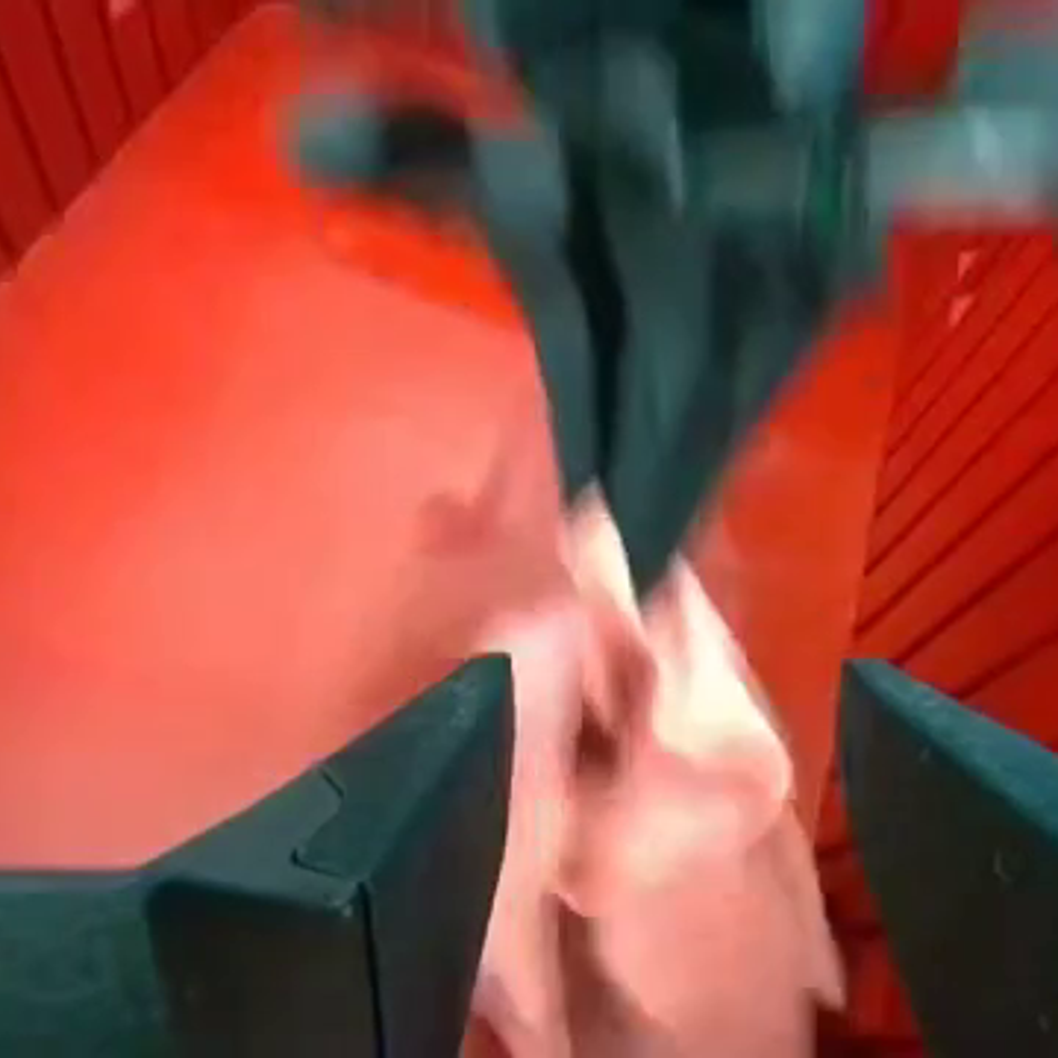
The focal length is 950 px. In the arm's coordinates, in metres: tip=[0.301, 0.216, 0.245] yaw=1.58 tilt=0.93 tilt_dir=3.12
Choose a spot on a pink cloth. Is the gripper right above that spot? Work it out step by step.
Pink cloth: at (656, 944)
Where the gripper would land: (612, 945)
Gap right in the picture ≈ 0.012 m
Gap up in the picture ≈ 0.001 m
Picture right, in the arm's axes = (cos(yaw), sin(yaw)) = (cos(1.58), sin(1.58)) = (-0.009, 1.000)
Picture up, in the arm's axes = (-sin(yaw), cos(yaw)) = (-1.000, -0.009)
Move = gap right · picture right + gap up · picture up = 0.012 · (-0.009, 1.000) + 0.001 · (-1.000, -0.009) = (-0.001, 0.012) m
Target = tip + move = (0.301, 0.216) + (-0.001, 0.012) = (0.300, 0.228) m
Length of the move = √((-0.001)² + 0.012²) = 0.012 m
Lined up (within 0.02 m)? 0.012 < 0.02, so yes
